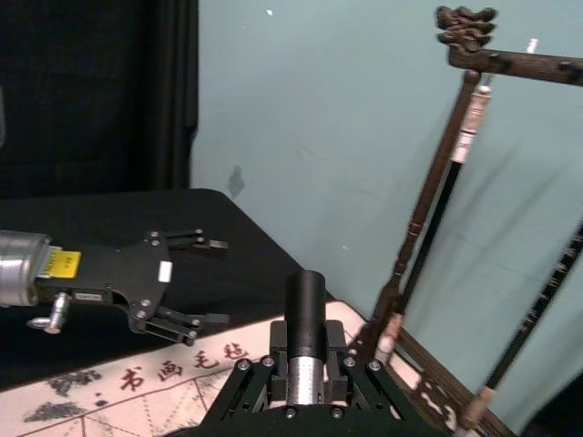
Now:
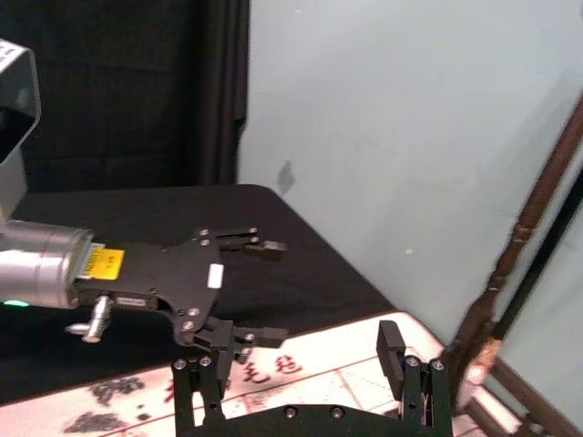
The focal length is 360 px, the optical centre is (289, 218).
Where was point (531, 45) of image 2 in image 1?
[430, 73]
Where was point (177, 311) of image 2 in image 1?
[130, 303]
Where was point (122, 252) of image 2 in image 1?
[78, 253]
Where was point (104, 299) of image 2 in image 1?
[63, 295]
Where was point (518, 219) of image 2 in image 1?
[412, 217]
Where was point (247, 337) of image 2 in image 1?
[193, 322]
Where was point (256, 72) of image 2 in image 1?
[206, 81]
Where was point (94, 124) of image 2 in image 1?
[41, 130]
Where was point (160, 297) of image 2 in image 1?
[115, 291]
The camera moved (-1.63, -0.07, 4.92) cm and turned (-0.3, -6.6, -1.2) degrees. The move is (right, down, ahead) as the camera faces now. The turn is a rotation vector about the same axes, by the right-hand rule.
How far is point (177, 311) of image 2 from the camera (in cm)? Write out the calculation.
Same point in image 1: (130, 303)
Lens distortion: small
With the camera's turn undone = (130, 303) rotated by (0.3, 6.6, 1.2) degrees = (176, 295)
Parallax in y = 295 - 311 = -16 px
Pixels from centre = 295 - 218 = 77 px
Depth = (focal length · move down - pixels from centre · move ahead) / parallax = (360 · (-0.07) - 77 · 4.92) / (-16) = (-25.2 - 378.84) / (-16) = -404.04 / (-16) = 25.3 cm
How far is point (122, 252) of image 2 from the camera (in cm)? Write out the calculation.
Same point in image 1: (78, 253)
Lens distortion: small
With the camera's turn undone = (78, 253) rotated by (0.3, 6.6, 1.2) degrees = (130, 245)
Parallax in x = 130 - 122 = 8 px, too small to triangulate
Estimated depth ≈ 26.4 cm
